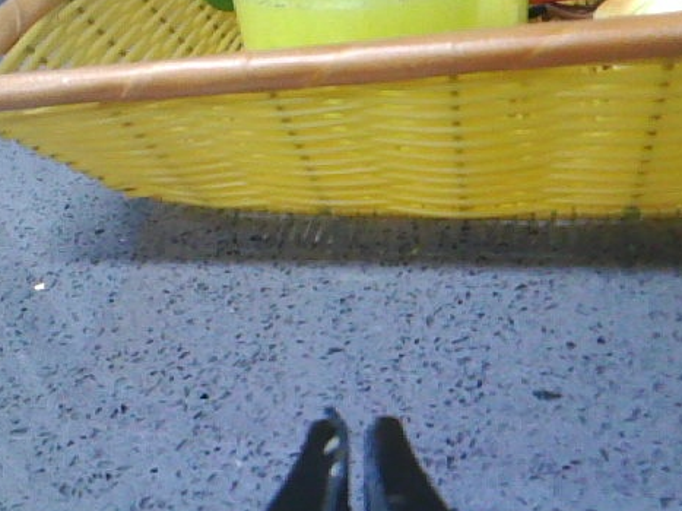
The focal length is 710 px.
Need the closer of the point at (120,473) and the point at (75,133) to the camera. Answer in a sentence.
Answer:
The nearer one is the point at (120,473).
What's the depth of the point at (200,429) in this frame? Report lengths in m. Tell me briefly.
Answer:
Maybe 0.176m.
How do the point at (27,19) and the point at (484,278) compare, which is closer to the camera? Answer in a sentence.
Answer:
The point at (484,278) is closer to the camera.
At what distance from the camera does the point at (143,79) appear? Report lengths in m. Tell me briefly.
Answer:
About 0.176m from the camera.
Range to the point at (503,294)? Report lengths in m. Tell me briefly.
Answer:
Depth: 0.199m.
